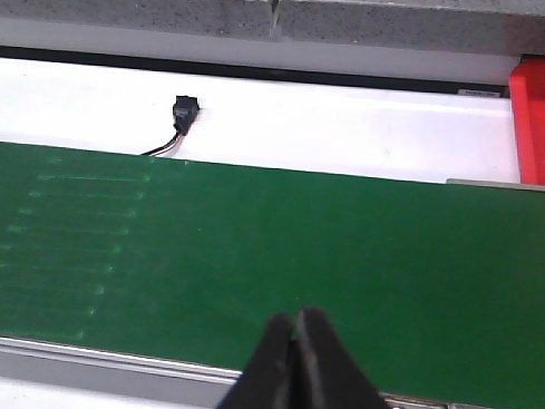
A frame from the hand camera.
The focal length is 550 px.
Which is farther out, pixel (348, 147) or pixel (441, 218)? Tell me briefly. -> Pixel (348, 147), I'd say.
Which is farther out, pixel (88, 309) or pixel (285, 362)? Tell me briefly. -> Pixel (88, 309), I'd say.
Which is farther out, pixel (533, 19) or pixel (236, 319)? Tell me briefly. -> Pixel (533, 19), I'd say.
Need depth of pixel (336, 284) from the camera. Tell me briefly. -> Its depth is about 33 cm.
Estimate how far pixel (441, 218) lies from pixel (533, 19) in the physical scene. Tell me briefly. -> It comes to 21 cm.
